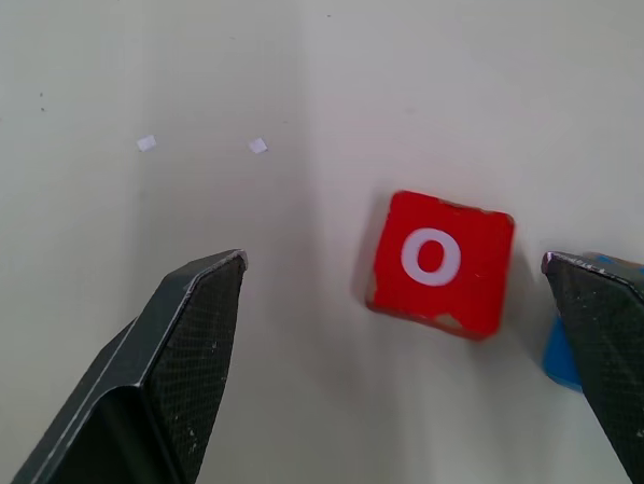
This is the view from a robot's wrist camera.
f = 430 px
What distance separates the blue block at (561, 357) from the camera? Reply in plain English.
The blue block at (561, 357) appears at a camera distance of 3.8 inches.
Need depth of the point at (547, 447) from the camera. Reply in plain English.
Relative to the camera, the point at (547, 447) sits at a depth of 3.8 inches.
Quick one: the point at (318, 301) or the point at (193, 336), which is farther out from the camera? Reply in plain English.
Of the point at (193, 336) and the point at (318, 301), the camera is farther from the point at (318, 301).
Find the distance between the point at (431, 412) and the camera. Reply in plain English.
From where the picture was taken, the point at (431, 412) is about 3.9 inches away.
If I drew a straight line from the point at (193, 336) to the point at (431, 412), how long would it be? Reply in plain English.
The distance separating the point at (193, 336) and the point at (431, 412) is roughly 2.3 inches.
